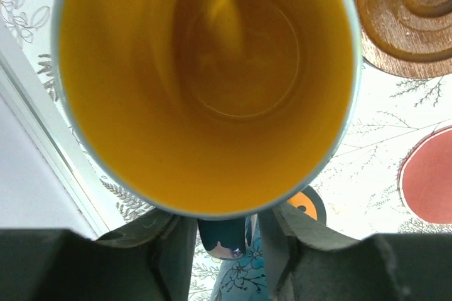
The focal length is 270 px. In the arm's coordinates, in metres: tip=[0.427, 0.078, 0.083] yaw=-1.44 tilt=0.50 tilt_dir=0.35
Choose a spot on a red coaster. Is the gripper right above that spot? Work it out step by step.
Red coaster: pixel (447, 175)
Spot straight below the gripper: (239, 142)
Gap right in the image ≈ 0.160 m
Gap up in the image ≈ -0.018 m
Image right, in the arm's axes = (cos(yaw), sin(yaw)) = (cos(-1.44), sin(-1.44)) = (0.130, -0.991)
Image up, in the arm's axes = (-sin(yaw), cos(yaw)) = (0.991, 0.130)
Move = gap right × image right + gap up × image up = 0.160 × (0.130, -0.991) + (-0.018) × (0.991, 0.130) = (0.003, -0.161) m
New position = tip + move = (0.427, 0.078) + (0.003, -0.161) = (0.430, -0.083) m
Length of the move = √(0.003² + (-0.161)²) = 0.161 m
Lined up (within 0.02 m)? 0.161 ≥ 0.02, so no
